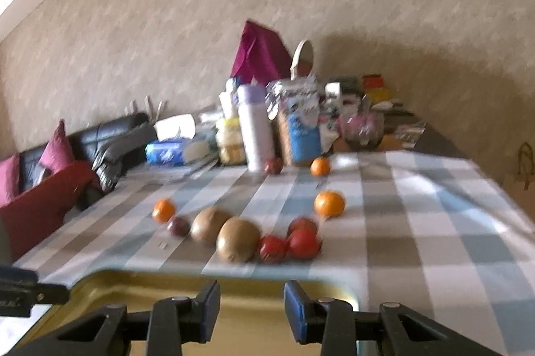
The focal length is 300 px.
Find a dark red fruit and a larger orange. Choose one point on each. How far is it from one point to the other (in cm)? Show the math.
Dark red fruit: pixel (272, 246), depth ≈ 33.3 cm
Larger orange: pixel (330, 202), depth ≈ 40.1 cm
Gap in the image plane ≈ 9.9 cm
Depth gap = 40.1 − 33.3 = 6.8 cm
Total distance = √(gap in the image plane² + depth gap²) = √(9.9² + 6.8²) = 12.0 cm
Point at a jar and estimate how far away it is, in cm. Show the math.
Location: (228, 135)
Edge pixels: (225, 118), (234, 164)
Span in pixels = √((234 − 225)² + (164 − 118)²) = 47 px
True span ≈ 11.6 cm
Depth = focal length × true span ÷ span in pixels = 300 × 11.6 ÷ 47 = 74.0 cm
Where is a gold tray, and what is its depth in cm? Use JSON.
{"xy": [252, 334], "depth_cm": 24.7}
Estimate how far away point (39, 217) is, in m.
0.593
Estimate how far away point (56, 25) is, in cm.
181.5
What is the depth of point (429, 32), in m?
1.206
